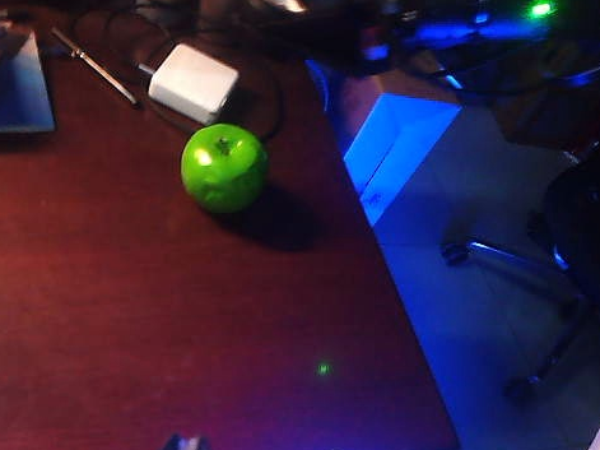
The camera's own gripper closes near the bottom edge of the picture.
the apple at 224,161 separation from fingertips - 42.7 centimetres
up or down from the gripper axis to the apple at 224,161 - down
